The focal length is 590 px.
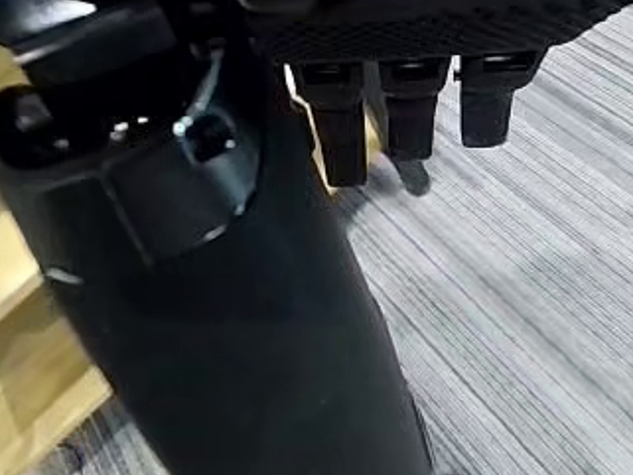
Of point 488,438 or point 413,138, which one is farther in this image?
point 488,438

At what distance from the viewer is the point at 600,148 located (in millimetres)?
629

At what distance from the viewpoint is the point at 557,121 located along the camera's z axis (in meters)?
0.66

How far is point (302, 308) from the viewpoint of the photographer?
6.1 centimetres

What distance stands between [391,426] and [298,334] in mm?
21

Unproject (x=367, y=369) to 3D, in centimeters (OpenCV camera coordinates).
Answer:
(0.6, 1.5, 7.0)

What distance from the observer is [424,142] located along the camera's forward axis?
17.7 centimetres

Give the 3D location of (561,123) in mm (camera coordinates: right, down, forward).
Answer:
(278, -131, 655)

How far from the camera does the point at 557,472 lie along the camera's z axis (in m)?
0.54

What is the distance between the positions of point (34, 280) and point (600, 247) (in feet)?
1.69

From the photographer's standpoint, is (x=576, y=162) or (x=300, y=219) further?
(x=576, y=162)

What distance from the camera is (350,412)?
6.8 centimetres

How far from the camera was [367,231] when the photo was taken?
68.8cm

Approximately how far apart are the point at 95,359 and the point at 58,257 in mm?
14

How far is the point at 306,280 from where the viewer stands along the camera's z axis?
61mm

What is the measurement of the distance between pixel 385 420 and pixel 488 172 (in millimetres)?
628

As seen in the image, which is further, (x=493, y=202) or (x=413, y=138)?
(x=493, y=202)

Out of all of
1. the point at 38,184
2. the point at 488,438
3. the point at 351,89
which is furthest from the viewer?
the point at 488,438

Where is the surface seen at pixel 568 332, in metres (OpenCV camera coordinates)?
(0.246, 0.090, 0.574)

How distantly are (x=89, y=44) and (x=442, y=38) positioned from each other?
1.45 inches

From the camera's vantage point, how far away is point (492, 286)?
617mm

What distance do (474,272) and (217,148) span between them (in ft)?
1.99

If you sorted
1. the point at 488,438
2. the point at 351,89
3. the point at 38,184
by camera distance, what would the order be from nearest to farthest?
the point at 38,184, the point at 351,89, the point at 488,438
